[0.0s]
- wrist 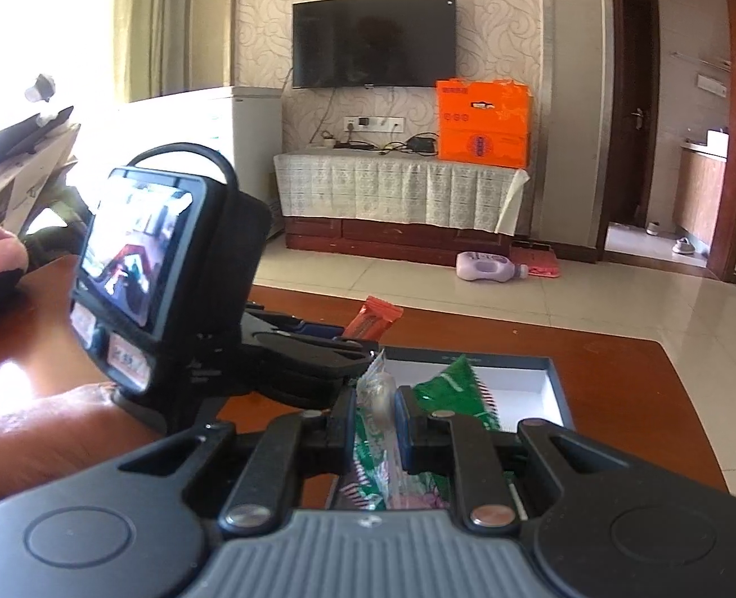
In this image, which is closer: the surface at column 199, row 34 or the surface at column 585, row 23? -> The surface at column 585, row 23, I think.
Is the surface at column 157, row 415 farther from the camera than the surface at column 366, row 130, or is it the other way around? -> The surface at column 366, row 130, by depth.
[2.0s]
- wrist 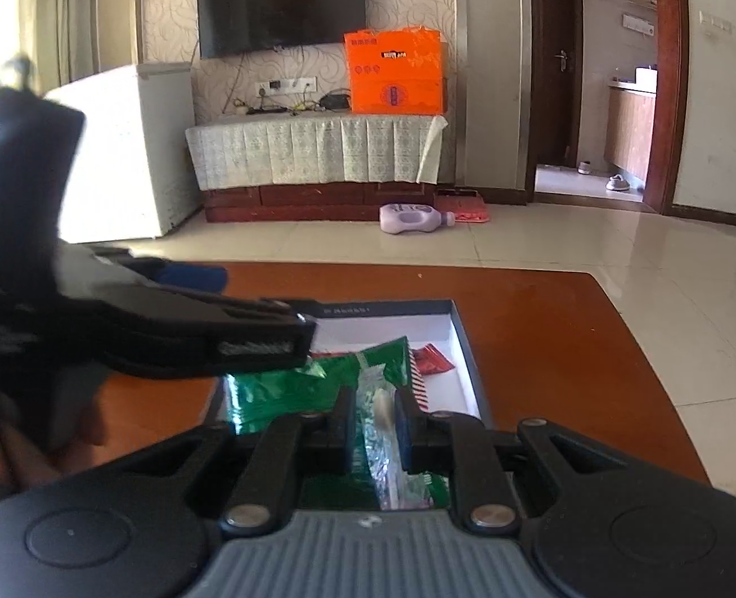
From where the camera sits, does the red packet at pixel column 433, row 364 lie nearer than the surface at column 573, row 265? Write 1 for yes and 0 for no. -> 1
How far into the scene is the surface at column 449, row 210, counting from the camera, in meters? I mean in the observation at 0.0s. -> About 1.91 m.
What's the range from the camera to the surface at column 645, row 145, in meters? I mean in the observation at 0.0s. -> About 2.79 m from the camera.
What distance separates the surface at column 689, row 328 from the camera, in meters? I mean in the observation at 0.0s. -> Roughly 1.43 m.
